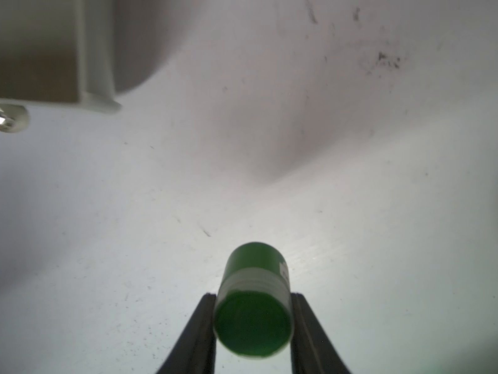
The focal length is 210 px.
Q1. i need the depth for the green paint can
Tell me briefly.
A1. Approximately 8.1 cm.

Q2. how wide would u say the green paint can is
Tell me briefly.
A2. Something like 2.9 cm.

